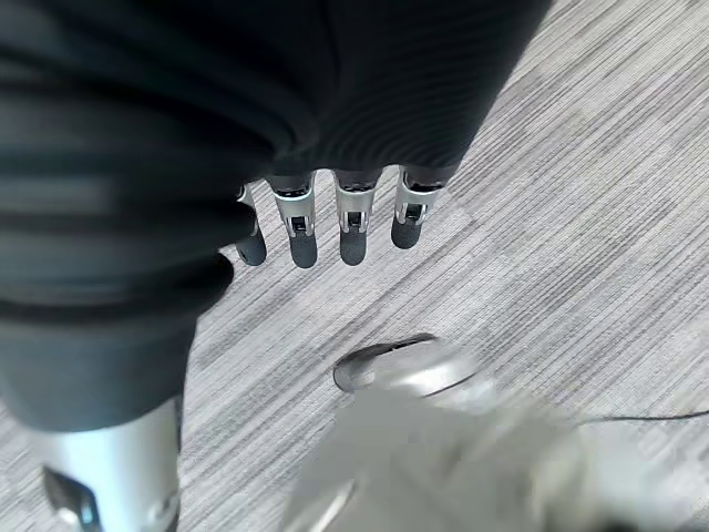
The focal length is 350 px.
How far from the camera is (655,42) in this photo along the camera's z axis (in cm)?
60.3

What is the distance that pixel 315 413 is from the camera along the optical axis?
1.803 ft

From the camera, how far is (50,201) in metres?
0.053

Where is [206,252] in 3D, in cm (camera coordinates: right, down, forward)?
(-2.6, -0.6, 7.0)

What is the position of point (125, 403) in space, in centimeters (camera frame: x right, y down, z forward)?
(-4.4, 2.5, 7.3)

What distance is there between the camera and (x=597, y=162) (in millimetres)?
589

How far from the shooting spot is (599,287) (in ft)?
1.870

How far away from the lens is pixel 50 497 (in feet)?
0.260

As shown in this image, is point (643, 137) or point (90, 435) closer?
point (90, 435)

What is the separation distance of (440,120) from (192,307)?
0.067 metres

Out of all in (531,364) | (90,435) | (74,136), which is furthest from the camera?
(531,364)

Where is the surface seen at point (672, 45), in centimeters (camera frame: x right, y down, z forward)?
(59.2, -41.9, 60.1)

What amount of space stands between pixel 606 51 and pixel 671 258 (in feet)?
1.222

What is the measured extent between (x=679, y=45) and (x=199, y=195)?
0.921m

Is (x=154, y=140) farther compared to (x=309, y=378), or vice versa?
(x=309, y=378)

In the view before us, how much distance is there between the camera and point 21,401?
0.069m

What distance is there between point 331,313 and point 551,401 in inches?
14.43

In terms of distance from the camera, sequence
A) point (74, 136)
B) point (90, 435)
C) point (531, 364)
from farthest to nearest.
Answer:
point (531, 364), point (90, 435), point (74, 136)

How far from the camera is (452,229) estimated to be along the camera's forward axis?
1.890 feet

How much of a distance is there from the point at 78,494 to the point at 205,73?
0.090m

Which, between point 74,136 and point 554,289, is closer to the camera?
point 74,136

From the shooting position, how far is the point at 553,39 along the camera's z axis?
1.987 ft

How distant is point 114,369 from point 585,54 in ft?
2.696
